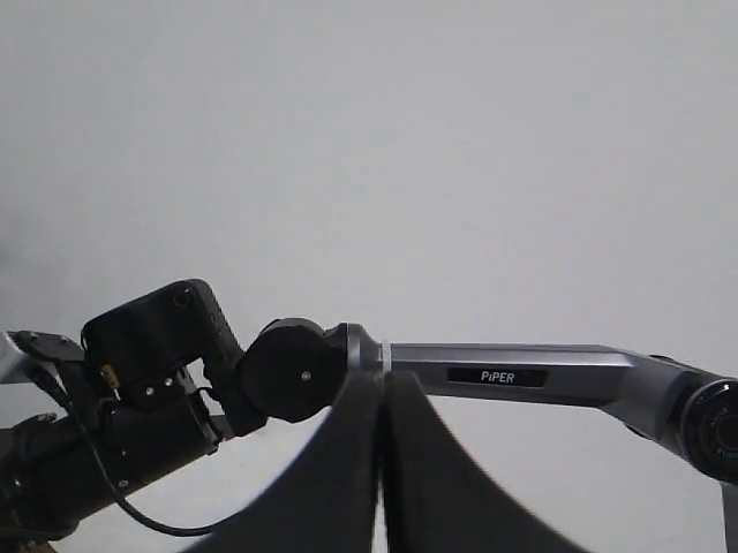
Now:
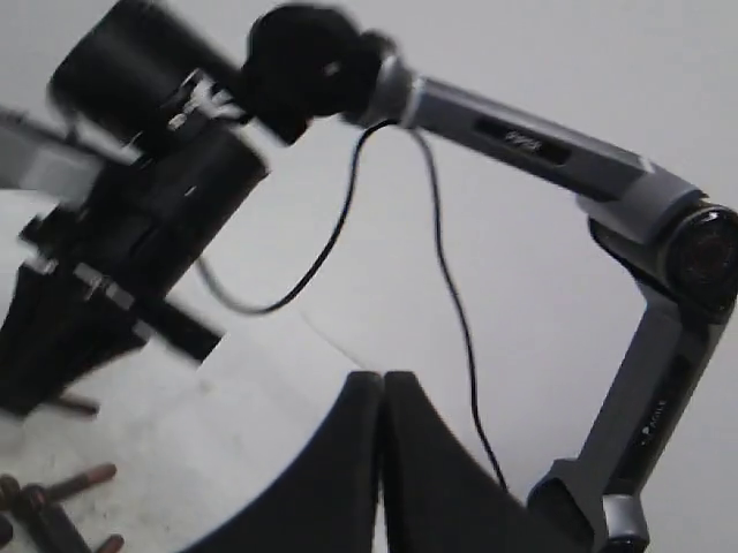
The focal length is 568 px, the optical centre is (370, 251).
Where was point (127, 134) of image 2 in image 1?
moved
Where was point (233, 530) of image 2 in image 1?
on the gripper
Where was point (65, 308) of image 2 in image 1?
moved
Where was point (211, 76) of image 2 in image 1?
moved
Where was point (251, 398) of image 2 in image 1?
out of view
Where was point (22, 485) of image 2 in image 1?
out of view
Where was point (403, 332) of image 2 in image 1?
hidden
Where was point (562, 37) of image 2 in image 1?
[617, 188]
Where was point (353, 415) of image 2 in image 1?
on the gripper
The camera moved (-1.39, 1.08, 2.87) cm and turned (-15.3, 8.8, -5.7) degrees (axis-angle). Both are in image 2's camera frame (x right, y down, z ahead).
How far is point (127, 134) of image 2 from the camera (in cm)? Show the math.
Same point in image 1: it moved, so can't triangulate
Estimated depth ≈ 30.6 cm
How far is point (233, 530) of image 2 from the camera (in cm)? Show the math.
Same point in image 1: it moves with the camera, so can't triangulate
Estimated depth ≈ 6.4 cm
